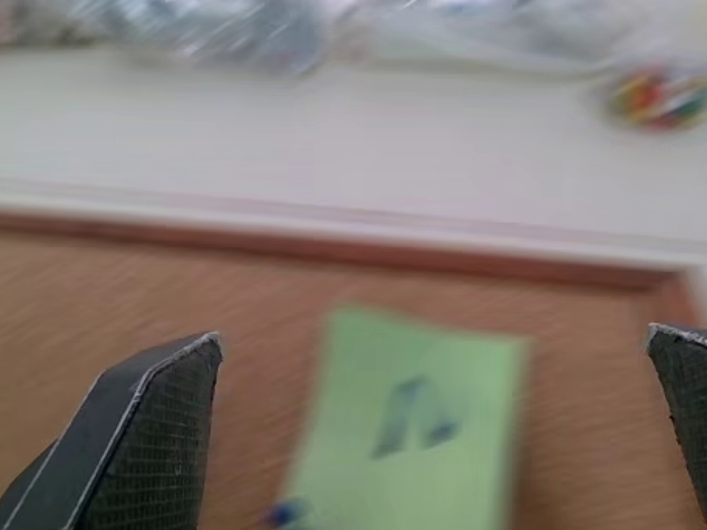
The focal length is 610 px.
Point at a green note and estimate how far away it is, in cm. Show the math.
Location: (403, 468)
Edge pixels: (306, 434), (511, 474)
Apparent size = √((511 − 306)² + (474 − 434)²) = 209 px
Actual size ≈ 5.5 cm
Depth = focal length × actual size / apparent size = 610 × 5.5 / 209 = 16.1 cm
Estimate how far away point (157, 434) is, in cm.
7.5
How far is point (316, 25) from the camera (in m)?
0.437
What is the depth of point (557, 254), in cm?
24.8
